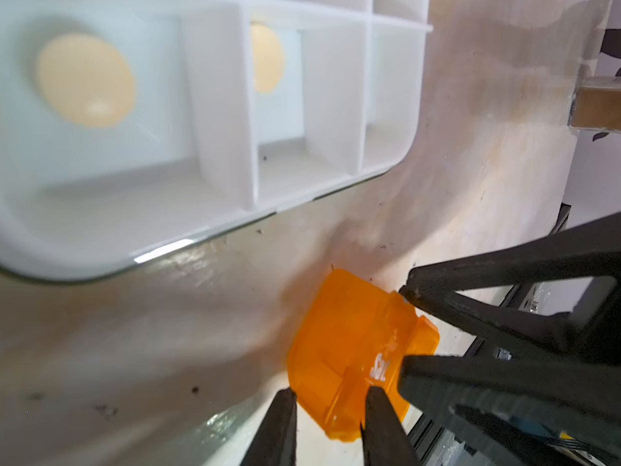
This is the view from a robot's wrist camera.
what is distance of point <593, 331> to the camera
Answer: 10.9 cm
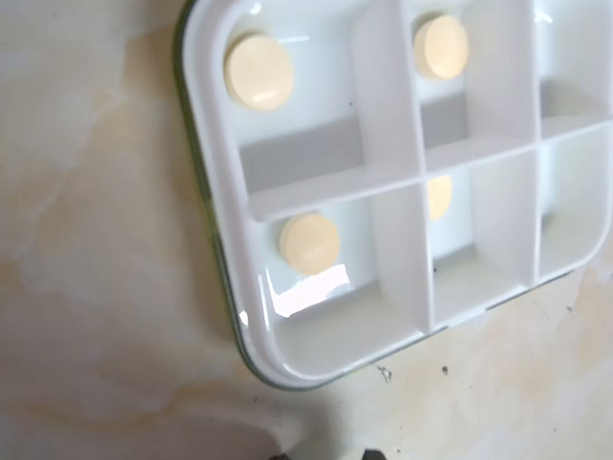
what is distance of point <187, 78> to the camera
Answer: 6.4 cm
